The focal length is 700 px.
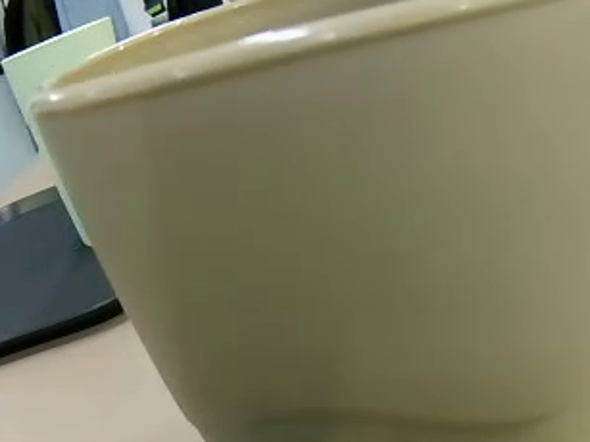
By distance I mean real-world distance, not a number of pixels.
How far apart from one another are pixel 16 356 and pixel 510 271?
1.285ft

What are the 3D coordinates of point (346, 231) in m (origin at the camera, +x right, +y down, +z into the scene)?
(0.005, 0.001, 0.063)

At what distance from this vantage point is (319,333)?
0.228ft

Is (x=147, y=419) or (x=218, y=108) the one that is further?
(x=147, y=419)

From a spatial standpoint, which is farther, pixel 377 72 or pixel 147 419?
pixel 147 419

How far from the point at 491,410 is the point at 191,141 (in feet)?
0.14

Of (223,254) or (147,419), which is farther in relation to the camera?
(147,419)

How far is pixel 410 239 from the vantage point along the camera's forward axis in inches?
2.49

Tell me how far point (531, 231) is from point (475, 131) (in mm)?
13

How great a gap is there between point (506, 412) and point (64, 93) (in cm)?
6.0

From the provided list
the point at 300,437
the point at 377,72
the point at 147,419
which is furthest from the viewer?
the point at 147,419

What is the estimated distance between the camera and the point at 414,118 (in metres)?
0.06

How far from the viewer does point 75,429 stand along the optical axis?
0.31 meters

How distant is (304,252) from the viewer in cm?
6.5

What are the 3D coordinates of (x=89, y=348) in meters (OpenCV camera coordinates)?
(-0.117, 0.068, 0.378)

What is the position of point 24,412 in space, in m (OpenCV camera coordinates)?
(-0.144, 0.093, 0.338)

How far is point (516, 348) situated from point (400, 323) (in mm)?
14

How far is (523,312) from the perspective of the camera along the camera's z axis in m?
0.07

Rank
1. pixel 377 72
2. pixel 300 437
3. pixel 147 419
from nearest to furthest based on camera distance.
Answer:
pixel 377 72 → pixel 300 437 → pixel 147 419

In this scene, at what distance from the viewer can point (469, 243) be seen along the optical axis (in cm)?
6.4

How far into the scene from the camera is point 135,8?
13.159 ft

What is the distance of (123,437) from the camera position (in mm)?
292

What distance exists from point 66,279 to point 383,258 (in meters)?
0.45
